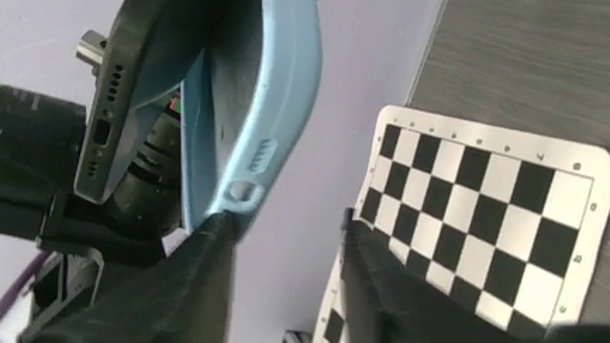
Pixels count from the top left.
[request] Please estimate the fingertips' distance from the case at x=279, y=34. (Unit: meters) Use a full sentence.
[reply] The case at x=279, y=34 is located 0.050 metres from the end effector's fingertips.
